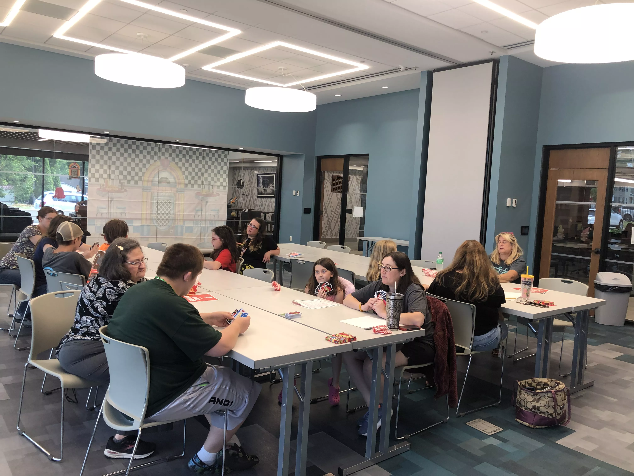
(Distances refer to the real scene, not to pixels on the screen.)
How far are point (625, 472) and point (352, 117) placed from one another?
24.8ft

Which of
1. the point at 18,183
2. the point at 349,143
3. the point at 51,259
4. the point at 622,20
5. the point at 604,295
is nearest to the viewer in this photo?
the point at 622,20

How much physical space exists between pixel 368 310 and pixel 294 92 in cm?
338

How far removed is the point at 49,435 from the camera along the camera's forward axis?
2.73 m

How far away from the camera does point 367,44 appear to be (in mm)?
6000

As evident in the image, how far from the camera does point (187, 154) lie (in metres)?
8.95

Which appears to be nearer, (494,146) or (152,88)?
(494,146)

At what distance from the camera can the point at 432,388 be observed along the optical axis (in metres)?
3.79

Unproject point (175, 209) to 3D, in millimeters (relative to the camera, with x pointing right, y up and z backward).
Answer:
(-2640, 539, -8938)

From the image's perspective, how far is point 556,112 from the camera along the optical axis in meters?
6.64

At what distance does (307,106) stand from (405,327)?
3.77m

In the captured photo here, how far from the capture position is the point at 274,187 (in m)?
10.4

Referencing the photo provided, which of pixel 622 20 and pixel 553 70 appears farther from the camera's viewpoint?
pixel 553 70

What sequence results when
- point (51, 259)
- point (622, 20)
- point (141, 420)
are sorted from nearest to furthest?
point (141, 420), point (622, 20), point (51, 259)

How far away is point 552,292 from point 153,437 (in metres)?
3.39

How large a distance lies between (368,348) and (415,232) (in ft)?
16.8

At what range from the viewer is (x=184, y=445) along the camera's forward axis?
8.66 feet

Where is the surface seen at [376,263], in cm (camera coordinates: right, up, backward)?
(48, -20, -386)

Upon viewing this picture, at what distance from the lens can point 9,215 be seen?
7.40m

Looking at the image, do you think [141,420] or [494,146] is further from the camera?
[494,146]

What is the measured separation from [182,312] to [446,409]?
7.30 feet

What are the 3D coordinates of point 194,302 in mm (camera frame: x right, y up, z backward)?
(-789, -416, -3080)

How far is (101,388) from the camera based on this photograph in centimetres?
353
